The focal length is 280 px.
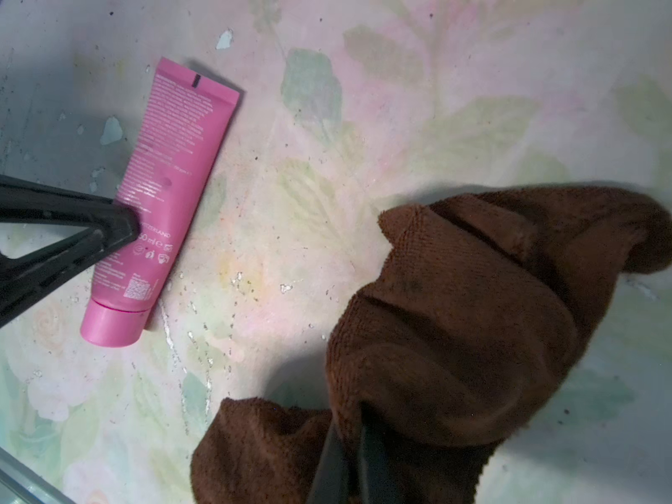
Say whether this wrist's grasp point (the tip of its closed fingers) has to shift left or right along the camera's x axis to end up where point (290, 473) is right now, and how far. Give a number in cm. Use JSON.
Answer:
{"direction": "left", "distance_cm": 1.9}

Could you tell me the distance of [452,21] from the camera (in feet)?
0.422

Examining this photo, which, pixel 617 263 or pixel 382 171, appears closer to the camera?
pixel 617 263

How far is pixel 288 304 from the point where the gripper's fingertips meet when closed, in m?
0.070

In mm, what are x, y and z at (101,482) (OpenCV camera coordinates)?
(-164, 150, 199)

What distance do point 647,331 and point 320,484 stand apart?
0.421ft

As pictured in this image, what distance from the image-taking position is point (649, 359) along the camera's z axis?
0.101 meters

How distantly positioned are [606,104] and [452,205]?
6.8cm

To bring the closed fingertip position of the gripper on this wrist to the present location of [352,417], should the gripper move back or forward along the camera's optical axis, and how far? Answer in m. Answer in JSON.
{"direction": "back", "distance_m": 0.022}

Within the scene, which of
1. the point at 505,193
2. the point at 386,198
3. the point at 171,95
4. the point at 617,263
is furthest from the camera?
the point at 171,95

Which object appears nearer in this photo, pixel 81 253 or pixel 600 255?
pixel 600 255

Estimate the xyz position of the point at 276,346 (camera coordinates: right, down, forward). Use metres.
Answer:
(-0.032, 0.048, 0.154)

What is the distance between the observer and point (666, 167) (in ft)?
0.334

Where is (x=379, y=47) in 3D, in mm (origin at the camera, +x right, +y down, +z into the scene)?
(22, -93, 140)

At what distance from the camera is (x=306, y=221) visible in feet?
0.493

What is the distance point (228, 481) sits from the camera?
0.111 meters

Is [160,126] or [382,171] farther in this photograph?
[160,126]

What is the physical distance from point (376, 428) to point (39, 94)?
32.9cm

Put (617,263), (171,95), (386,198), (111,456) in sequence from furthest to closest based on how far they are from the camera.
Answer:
1. (111,456)
2. (171,95)
3. (386,198)
4. (617,263)

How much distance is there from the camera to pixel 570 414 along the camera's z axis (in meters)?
0.109

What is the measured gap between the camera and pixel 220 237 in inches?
6.63

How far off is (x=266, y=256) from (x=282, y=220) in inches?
0.84

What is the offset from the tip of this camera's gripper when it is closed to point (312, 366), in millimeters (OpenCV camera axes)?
(-15, 3, 53)

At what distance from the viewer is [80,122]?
21.3 centimetres

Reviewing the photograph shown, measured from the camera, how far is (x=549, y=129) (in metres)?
0.115

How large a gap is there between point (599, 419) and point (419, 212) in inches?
4.04
